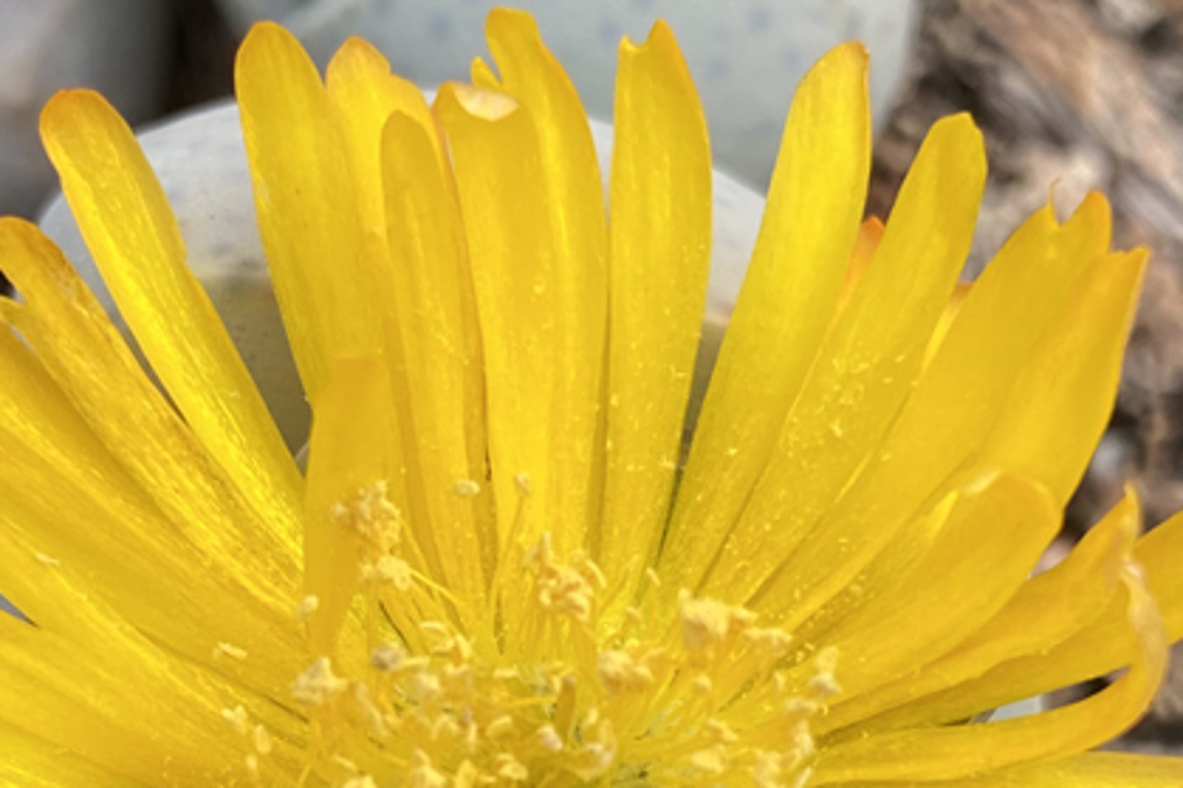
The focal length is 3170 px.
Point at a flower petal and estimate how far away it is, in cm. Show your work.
Pixel: (650, 295)
Opposite edges: (622, 588), (667, 29)
Apparent size = √((667 − 622)² + (588 − 29)²) = 561 px
Actual size ≈ 1.2 cm
Depth = focal length × actual size ÷ apparent size = 3170 × 1.2 ÷ 561 = 6.8 cm
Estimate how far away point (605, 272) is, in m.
0.069
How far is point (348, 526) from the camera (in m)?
0.065
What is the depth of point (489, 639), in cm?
7.2
